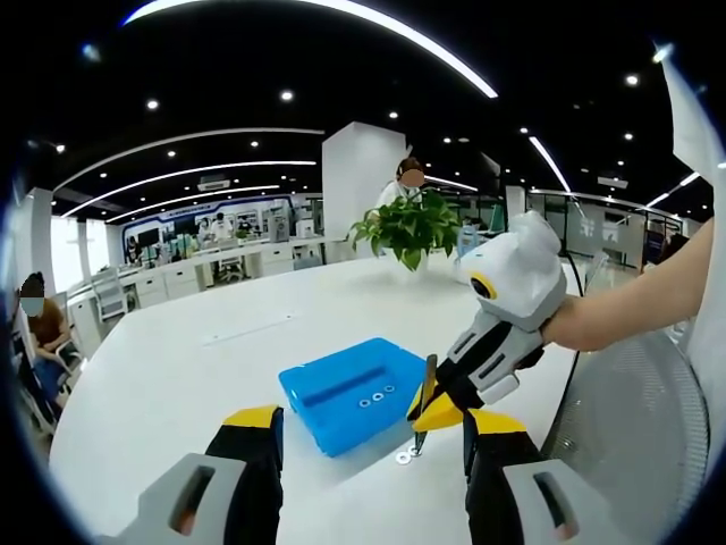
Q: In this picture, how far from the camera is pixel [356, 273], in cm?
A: About 104.0 cm.
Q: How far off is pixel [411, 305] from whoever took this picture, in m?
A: About 0.636 m.
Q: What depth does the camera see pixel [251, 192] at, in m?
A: About 4.582 m.
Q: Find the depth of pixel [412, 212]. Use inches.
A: About 28.1 in.
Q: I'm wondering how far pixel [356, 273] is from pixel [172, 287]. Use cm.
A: About 217.4 cm.
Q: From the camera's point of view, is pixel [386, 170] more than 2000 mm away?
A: Yes.
